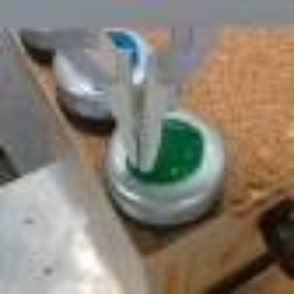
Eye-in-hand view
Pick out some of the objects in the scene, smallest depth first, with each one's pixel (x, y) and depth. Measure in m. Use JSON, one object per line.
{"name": "silver button with green top", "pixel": [187, 173], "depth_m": 0.186}
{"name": "black plastic part", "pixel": [99, 127], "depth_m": 0.242}
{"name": "black plastic part", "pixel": [278, 229], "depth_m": 0.276}
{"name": "cardboard box", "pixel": [211, 253], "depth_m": 0.285}

